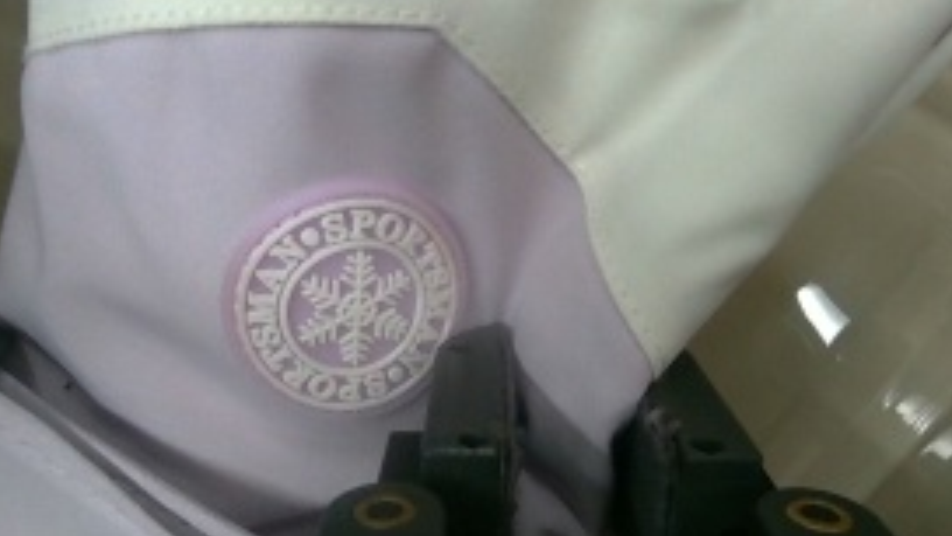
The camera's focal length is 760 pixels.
Would you mind estimating how wide the round snowflake badge is in inches? Leave out the unit.

0.9

what is distance of the round snowflake badge to the camera
(in inches) Leave out the unit.

3.3

